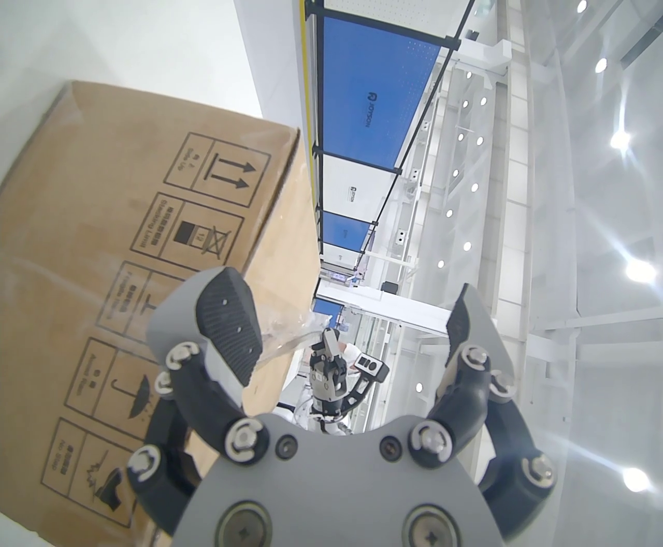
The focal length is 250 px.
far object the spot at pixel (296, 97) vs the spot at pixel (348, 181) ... the spot at pixel (348, 181)
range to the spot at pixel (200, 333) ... 0.08 meters
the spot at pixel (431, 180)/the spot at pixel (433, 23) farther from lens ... the spot at pixel (431, 180)
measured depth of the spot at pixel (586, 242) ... 3.65 meters
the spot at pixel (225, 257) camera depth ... 0.11 meters
